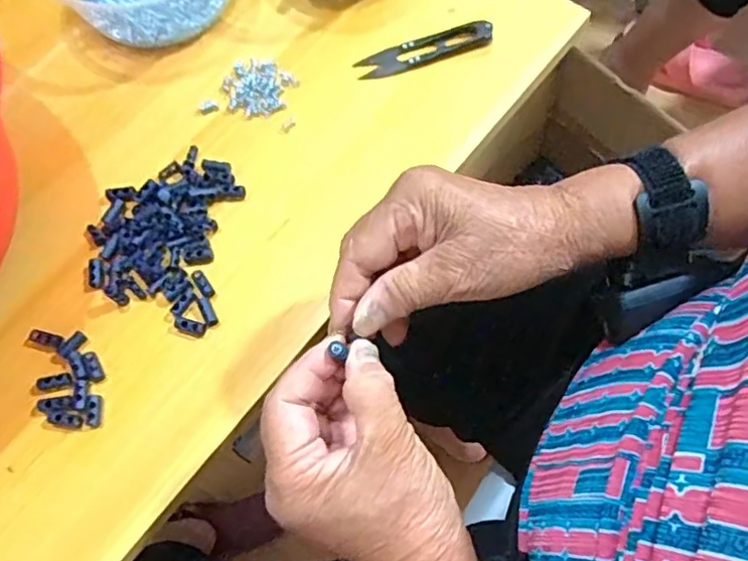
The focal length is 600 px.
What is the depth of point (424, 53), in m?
0.433
